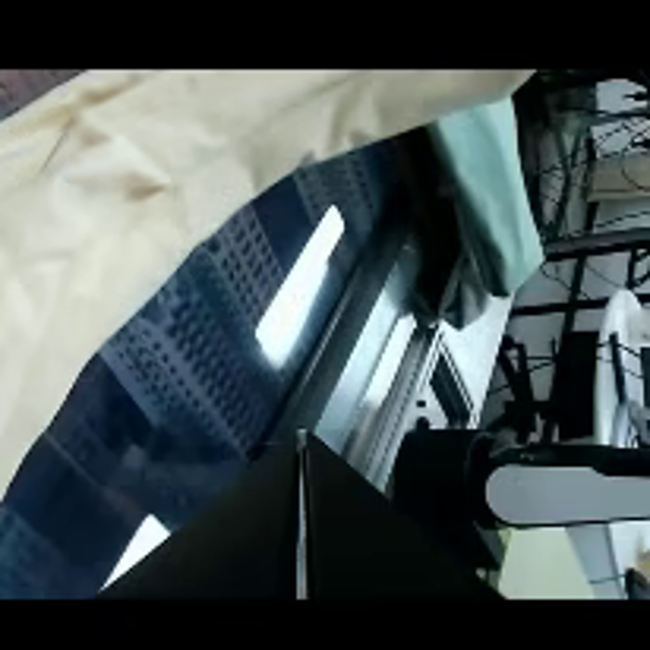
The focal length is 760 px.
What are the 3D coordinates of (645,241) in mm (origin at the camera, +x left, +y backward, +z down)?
(-1324, -3193, -346)

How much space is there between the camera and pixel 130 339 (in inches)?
18.41

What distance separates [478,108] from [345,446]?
36.4 cm

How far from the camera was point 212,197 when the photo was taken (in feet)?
1.736

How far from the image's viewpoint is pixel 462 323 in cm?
86.2

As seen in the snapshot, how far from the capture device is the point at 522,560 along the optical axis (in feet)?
3.032

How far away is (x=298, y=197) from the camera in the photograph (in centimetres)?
64.2

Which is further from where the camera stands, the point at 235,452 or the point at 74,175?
the point at 235,452

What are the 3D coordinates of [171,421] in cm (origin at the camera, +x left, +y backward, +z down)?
(10.2, -50.0, 6.4)

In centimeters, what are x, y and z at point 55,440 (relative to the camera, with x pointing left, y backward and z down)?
(15.0, -41.5, 6.4)

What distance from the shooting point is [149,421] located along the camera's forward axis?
48.1 centimetres

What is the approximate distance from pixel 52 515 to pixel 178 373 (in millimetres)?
130

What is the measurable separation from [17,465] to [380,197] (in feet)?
1.597

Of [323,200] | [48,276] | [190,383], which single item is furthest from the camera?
[323,200]

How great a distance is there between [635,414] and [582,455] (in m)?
1.219

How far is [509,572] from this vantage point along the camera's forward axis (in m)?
0.882

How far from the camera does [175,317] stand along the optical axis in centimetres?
50.4

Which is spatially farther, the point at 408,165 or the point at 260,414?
the point at 408,165

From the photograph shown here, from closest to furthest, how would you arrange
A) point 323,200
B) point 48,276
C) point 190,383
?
point 48,276 < point 190,383 < point 323,200

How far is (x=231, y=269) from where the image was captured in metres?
0.559

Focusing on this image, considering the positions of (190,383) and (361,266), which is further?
(361,266)

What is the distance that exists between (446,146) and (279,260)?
0.241 metres

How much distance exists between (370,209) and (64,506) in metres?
0.441
